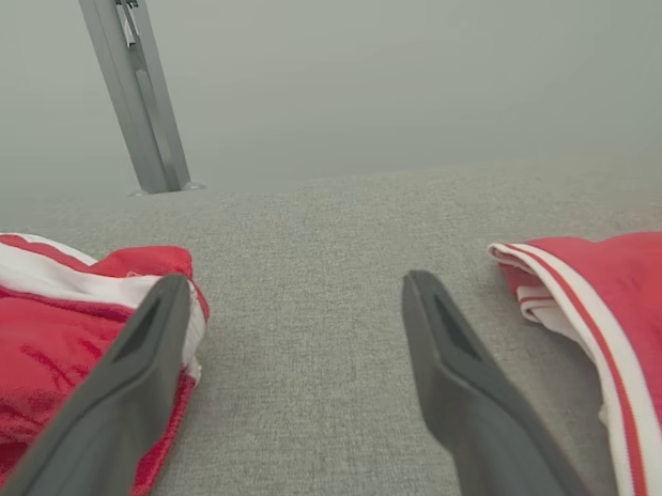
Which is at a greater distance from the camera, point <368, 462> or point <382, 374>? point <382, 374>
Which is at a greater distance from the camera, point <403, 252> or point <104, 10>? point <104, 10>
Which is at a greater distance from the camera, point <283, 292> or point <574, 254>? point <283, 292>
